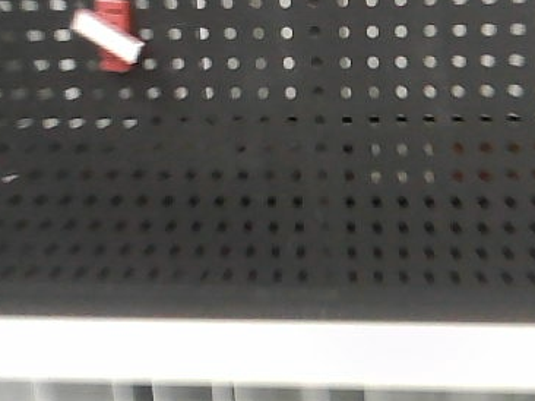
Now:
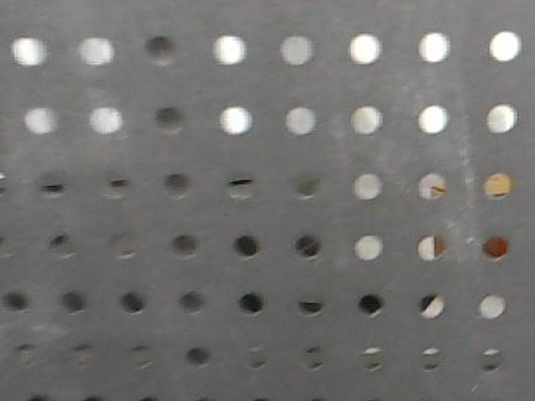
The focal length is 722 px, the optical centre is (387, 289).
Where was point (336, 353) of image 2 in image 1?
[391, 168]
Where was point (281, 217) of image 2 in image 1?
[369, 103]
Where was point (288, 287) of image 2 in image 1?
[371, 136]
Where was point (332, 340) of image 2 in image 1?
[390, 161]
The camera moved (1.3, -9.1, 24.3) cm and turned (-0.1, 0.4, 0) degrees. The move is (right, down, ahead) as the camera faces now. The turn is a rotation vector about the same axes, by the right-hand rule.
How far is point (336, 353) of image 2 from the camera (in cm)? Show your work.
In image 1: (391, 168)
Lens distortion: small
Without the rotation = (391, 168) rotated by (0.1, -0.4, 0) degrees = (386, 167)
Parallax in y = 167 - 353 = -186 px
Pixels from centre = 167 - 289 = -122 px
Depth = (focal length · move down - pixels from centre · move ahead) / parallax = (722 · (-9.1) - (-122) · 24.3) / (-186) = (-6570.2 - (-2964.6)) / (-186) = -3605.6 / (-186) = 19.4 cm
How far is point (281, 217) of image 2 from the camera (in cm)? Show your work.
In image 1: (369, 103)
Lens distortion: small
Without the rotation = (369, 103) rotated by (0.1, -0.4, 0) degrees = (364, 102)
Parallax in y = 102 - 217 = -115 px
Pixels from centre = 102 - 289 = -187 px
Depth = (focal length · move down - pixels from centre · move ahead) / parallax = (722 · (-9.1) - (-187) · 24.3) / (-115) = (-6570.2 - (-4544.1)) / (-115) = -2026.1 / (-115) = 17.6 cm
